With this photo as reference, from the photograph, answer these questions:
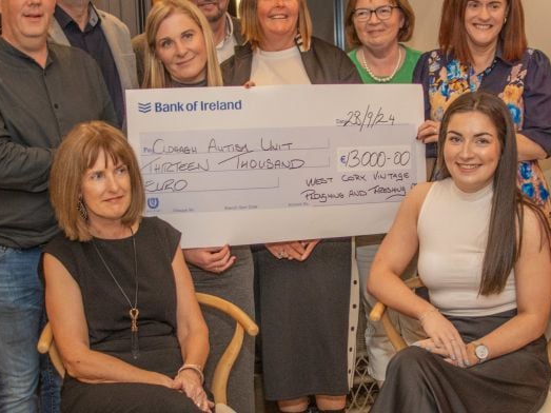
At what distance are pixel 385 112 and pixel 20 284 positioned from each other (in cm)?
134

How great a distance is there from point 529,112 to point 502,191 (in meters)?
0.52

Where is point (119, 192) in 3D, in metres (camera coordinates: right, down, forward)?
(-0.44, -0.04, 2.19)

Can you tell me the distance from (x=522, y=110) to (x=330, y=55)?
695 mm

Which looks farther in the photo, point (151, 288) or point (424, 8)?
point (424, 8)

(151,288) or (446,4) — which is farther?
(446,4)

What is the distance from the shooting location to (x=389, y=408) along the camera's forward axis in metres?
2.13

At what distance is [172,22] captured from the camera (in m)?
2.55

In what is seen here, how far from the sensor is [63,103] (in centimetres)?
237

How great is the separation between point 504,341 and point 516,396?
6.1 inches

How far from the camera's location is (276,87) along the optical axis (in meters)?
2.63

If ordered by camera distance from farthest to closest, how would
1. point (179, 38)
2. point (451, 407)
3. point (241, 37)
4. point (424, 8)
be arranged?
point (424, 8) → point (241, 37) → point (179, 38) → point (451, 407)

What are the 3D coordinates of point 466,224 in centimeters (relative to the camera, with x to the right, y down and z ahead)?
(58, 6, 238)

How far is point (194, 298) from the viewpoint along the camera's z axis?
2.33 m

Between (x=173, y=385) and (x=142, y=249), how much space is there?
411 mm

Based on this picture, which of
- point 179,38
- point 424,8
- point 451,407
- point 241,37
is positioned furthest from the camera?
point 424,8

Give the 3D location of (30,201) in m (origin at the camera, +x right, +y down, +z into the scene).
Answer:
(-0.73, -0.01, 2.33)

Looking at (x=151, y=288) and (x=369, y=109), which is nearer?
(x=151, y=288)

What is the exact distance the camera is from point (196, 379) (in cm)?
216

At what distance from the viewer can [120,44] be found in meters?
2.90

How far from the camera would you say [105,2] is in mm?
4427

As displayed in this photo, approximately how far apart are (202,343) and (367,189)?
0.85 metres

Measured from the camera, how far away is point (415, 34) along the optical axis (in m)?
3.89
